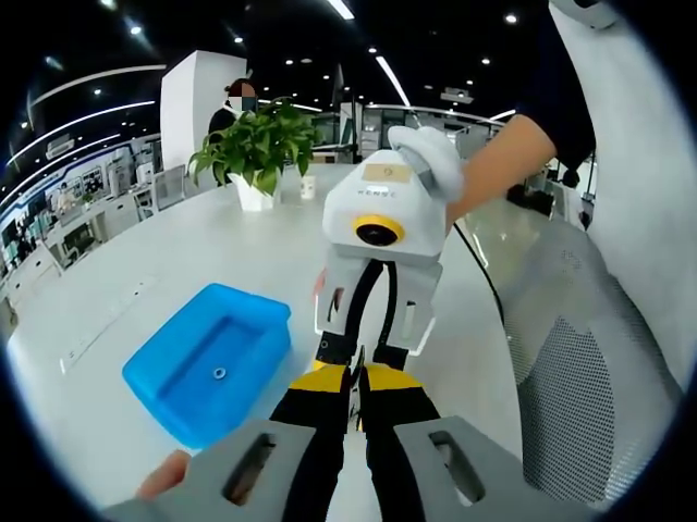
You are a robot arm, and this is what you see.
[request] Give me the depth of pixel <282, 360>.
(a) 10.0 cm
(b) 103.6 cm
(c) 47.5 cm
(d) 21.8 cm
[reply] (d) 21.8 cm
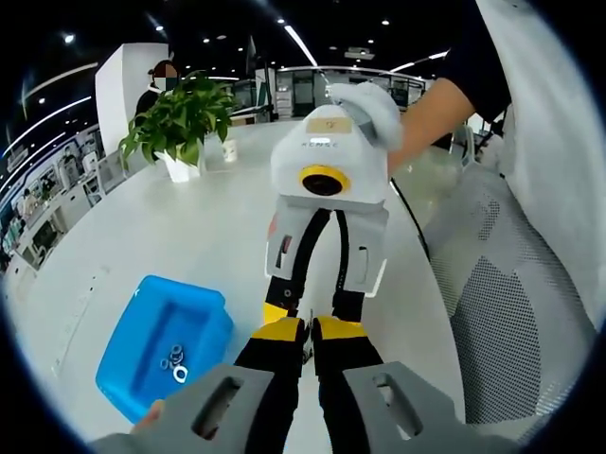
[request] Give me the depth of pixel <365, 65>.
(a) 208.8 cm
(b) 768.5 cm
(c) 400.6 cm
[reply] (c) 400.6 cm
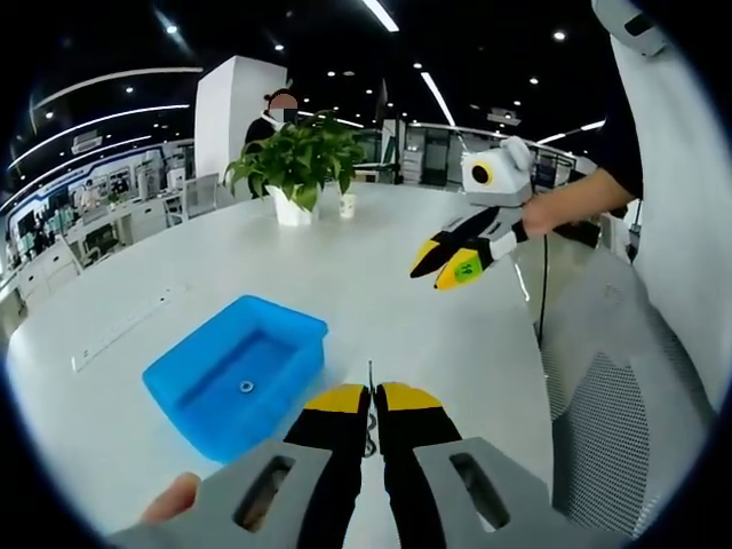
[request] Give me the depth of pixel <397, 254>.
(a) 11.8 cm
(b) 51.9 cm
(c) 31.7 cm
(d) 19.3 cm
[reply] (b) 51.9 cm
